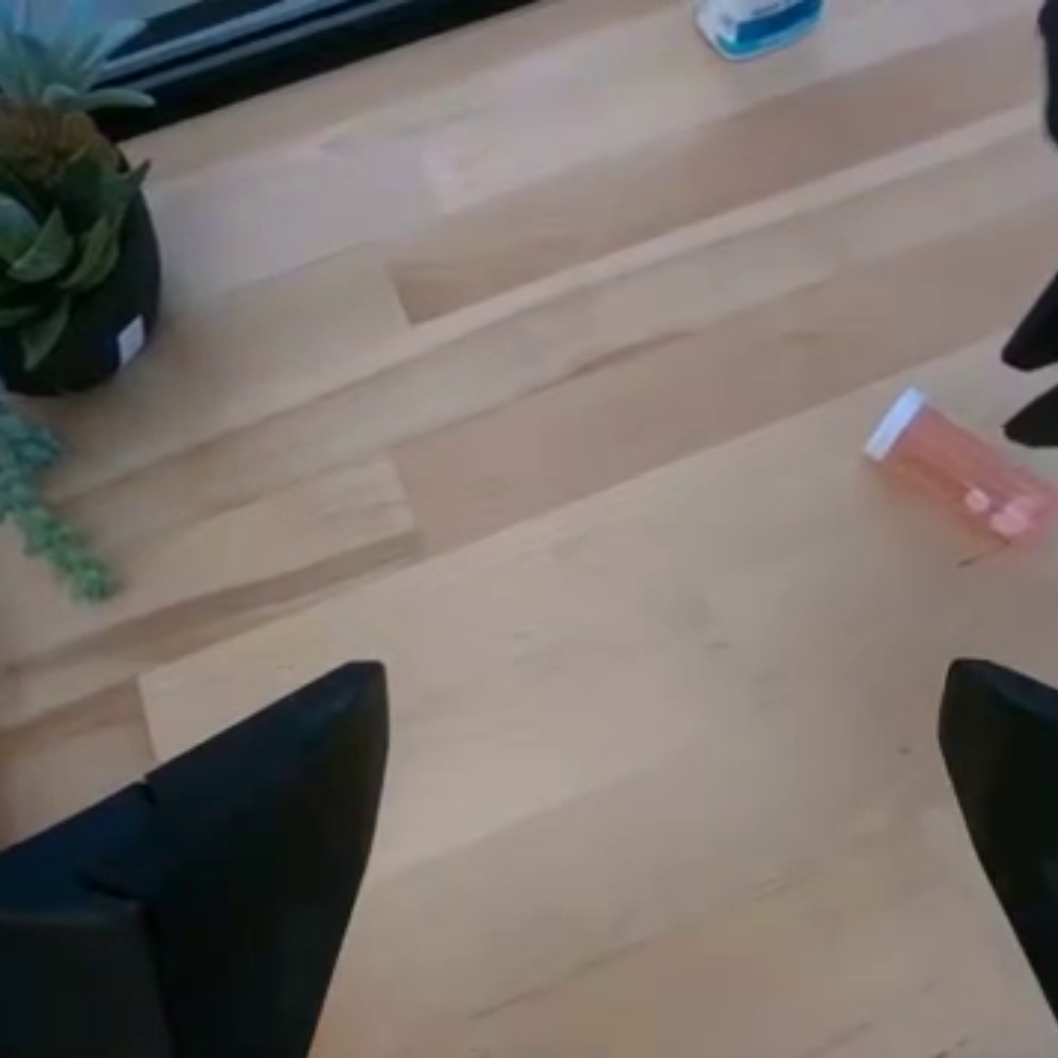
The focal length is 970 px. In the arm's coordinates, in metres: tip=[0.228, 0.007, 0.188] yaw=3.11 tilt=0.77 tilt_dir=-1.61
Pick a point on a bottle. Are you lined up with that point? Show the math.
Bottle: at (961, 476)
Spot straight below the gripper: (596, 875)
Error right in the image: about 0.128 m
Error up in the image: about 0.132 m
Image right, in the arm's axes = (cos(yaw), sin(yaw)) = (cos(3.11), sin(3.11)) = (-1.000, 0.032)
Image up, in the arm's axes = (-sin(yaw), cos(yaw)) = (-0.032, -1.000)
Move = error right * image right + error up * image up = 0.128 * (-1.000, 0.032) + 0.132 * (-0.032, -1.000) = (-0.132, -0.128) m
Target = tip + move = (0.228, 0.007) + (-0.132, -0.128) = (0.096, -0.121) m
Length of the move = sqrt((-0.132)^2 + (-0.128)^2) = 0.184 m
Lined up (within 0.02 m)? 0.184 >= 0.02, so no
